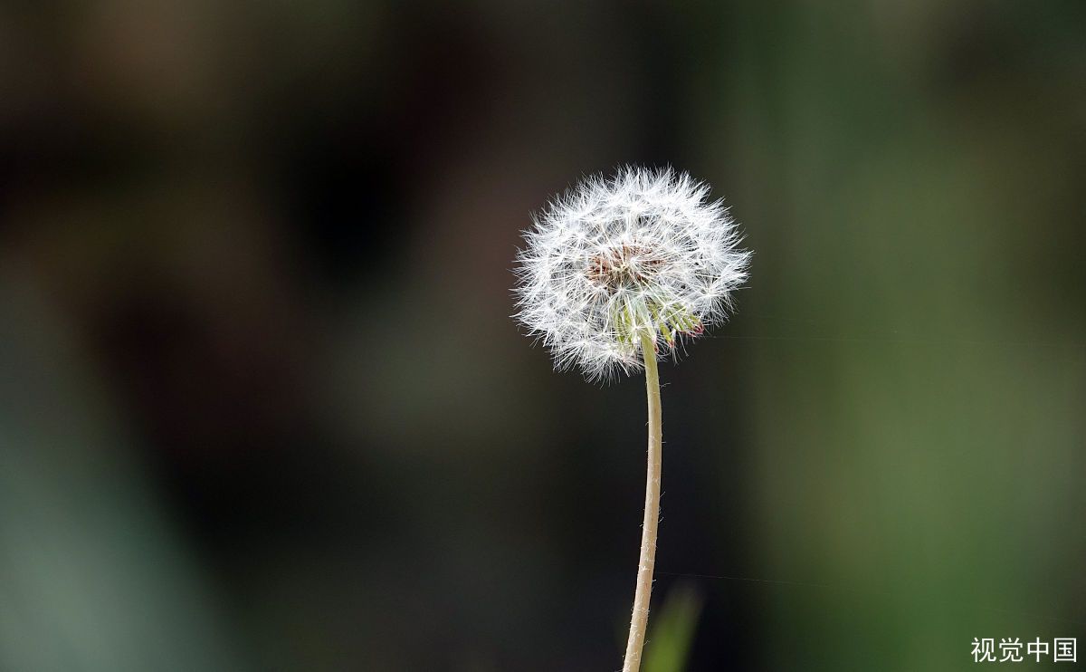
How wide is the white fluffy sphere at (626,270), so I know how far to open the claw?
(A) 0.068m
(B) 0.158m
(C) 0.104m
(D) 0.045m
D

Whats the length of the brown seed head core at (623,266)
0.014m

If I'm looking through this camera, how far away is the brown seed head core at (623,266)?
(A) 0.071m
(B) 0.323m
(C) 0.151m
(D) 0.691m
C

